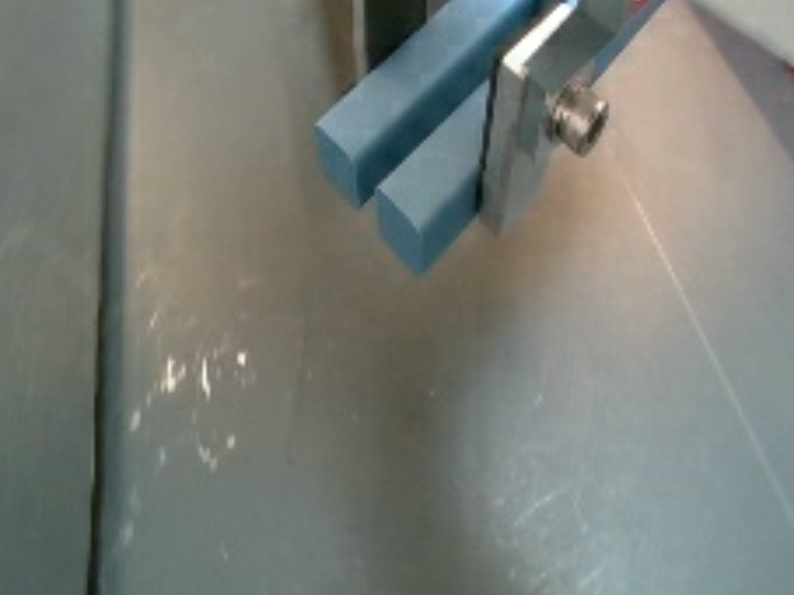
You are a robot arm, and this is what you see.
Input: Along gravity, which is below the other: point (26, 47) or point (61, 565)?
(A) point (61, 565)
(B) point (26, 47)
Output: (A)
